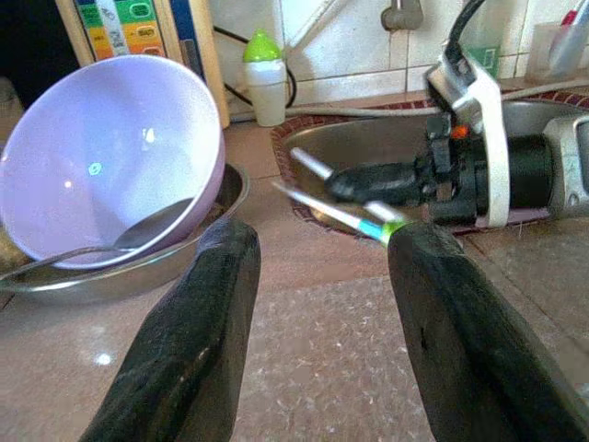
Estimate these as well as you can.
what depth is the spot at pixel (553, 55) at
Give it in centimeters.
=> The depth is 53.8 centimeters.
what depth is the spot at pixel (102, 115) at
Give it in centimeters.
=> The depth is 26.2 centimeters.
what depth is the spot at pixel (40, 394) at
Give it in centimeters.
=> The depth is 16.0 centimeters.
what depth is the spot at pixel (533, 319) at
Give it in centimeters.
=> The depth is 16.9 centimeters.
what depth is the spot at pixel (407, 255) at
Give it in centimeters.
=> The depth is 8.9 centimeters.
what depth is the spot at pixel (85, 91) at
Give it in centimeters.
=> The depth is 25.5 centimeters.
